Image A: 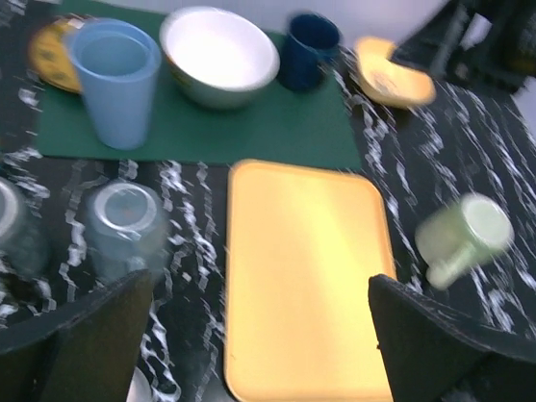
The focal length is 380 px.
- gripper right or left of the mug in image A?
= left
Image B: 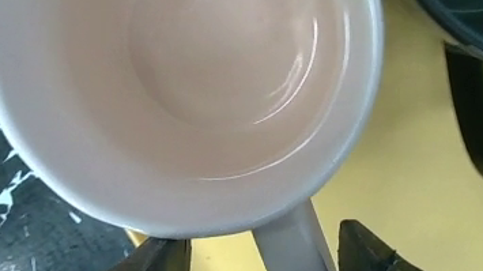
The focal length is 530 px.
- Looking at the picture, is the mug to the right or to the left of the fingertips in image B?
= left
